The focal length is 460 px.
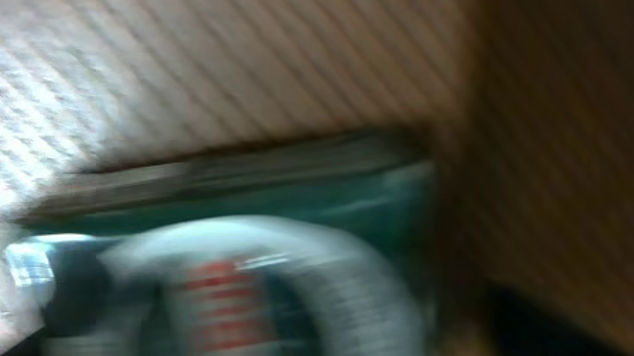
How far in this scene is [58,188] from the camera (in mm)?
81

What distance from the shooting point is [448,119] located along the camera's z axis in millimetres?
87

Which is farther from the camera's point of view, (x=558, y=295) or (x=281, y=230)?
(x=558, y=295)

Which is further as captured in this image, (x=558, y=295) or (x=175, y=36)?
(x=558, y=295)

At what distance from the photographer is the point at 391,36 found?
8.1 centimetres

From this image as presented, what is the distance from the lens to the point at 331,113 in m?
0.084

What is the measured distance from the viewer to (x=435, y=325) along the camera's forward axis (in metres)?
0.101

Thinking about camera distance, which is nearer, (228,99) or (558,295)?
(228,99)

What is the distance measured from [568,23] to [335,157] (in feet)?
0.157

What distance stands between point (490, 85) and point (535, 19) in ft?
0.044

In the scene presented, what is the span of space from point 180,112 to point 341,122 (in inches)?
1.15

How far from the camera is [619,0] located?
8.4cm

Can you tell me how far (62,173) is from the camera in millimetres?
81

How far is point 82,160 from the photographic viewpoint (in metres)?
0.081

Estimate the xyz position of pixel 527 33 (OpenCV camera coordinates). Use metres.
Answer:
(0.037, -0.026, 0.084)

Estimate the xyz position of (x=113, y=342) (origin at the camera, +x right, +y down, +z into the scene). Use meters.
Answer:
(-0.035, 0.028, 0.075)

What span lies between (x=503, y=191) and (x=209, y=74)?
61 mm

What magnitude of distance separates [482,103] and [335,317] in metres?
0.047

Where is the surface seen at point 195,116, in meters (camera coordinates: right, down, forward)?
(-0.022, -0.011, 0.081)

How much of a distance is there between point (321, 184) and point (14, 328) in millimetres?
71

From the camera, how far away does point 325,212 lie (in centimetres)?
7.4
